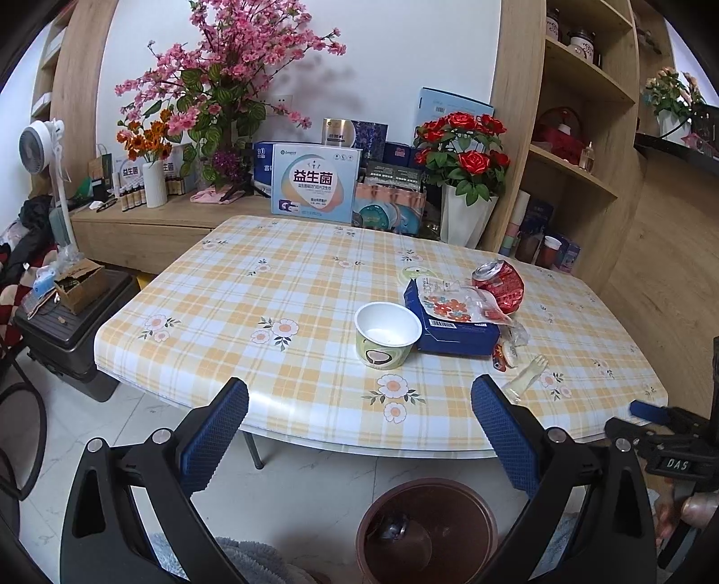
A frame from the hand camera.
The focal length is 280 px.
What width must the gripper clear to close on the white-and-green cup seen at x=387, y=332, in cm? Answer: About 8.6 cm.
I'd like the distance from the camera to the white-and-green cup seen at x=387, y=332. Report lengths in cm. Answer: About 38.9 cm.
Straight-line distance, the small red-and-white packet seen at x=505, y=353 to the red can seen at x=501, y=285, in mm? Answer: About 141 mm.
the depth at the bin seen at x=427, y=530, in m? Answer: About 0.500 m.
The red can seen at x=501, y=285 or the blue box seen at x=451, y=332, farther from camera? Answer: The red can.
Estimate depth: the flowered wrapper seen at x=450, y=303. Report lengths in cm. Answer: About 41.5 cm.
